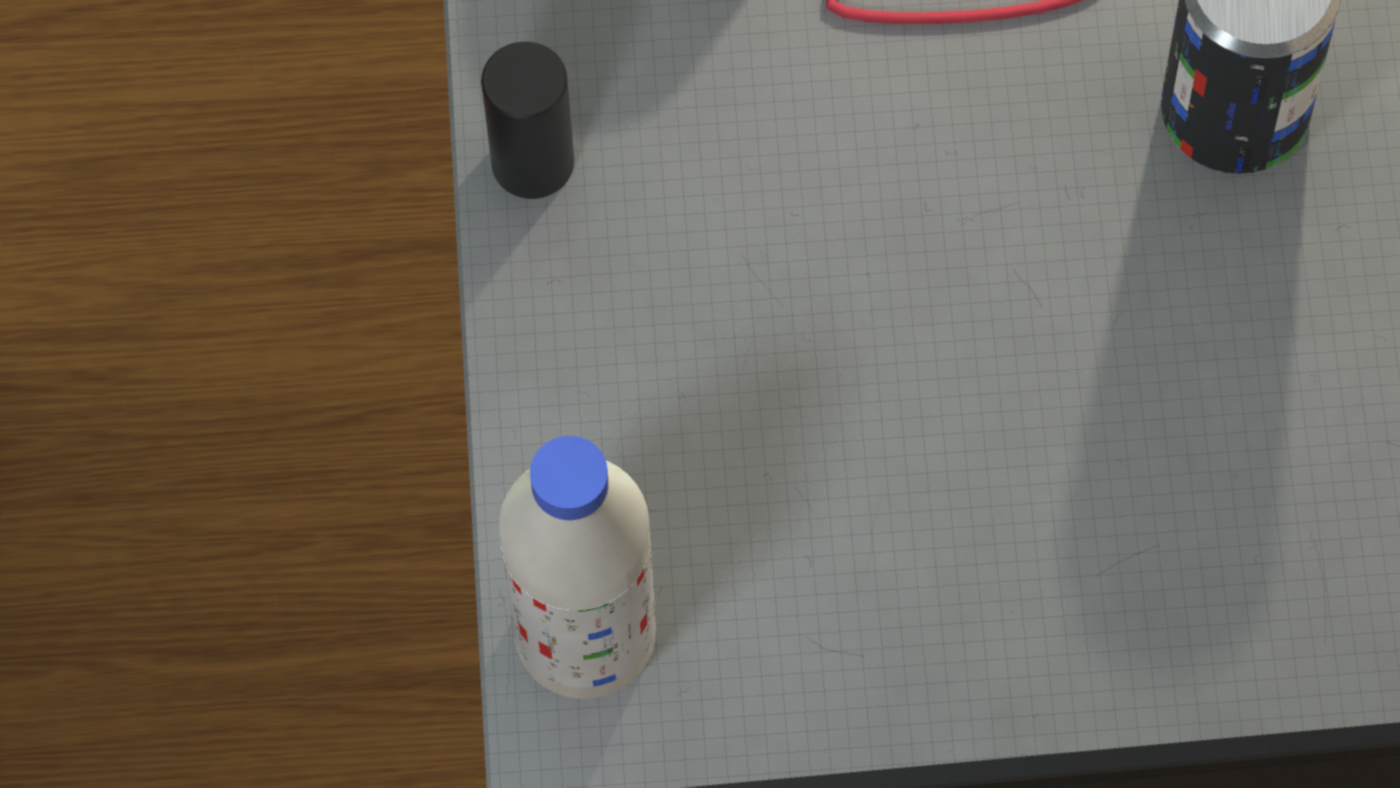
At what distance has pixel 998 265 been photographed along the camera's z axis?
2012 mm

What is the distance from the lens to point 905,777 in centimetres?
148.8

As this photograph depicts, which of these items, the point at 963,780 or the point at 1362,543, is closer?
the point at 963,780

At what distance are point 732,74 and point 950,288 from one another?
0.140 m

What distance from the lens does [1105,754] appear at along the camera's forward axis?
1490 millimetres

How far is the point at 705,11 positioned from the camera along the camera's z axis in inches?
81.13

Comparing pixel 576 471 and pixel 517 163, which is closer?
pixel 576 471

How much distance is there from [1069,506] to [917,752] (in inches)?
5.04

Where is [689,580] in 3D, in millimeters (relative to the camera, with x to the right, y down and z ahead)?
(-4, 79, 1957)

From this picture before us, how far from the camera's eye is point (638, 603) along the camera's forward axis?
1.867 meters

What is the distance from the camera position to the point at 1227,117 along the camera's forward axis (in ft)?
6.475

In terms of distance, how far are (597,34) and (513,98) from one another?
0.373ft

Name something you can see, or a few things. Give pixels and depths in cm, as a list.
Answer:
- cylinder [528, 119]: 195.2 cm

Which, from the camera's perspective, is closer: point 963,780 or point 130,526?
point 963,780

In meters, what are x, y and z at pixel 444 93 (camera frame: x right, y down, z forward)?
(-0.169, -0.199, 3.066)

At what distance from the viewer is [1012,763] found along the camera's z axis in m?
1.489

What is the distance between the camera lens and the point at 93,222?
303.3 cm

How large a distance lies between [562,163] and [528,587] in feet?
0.819
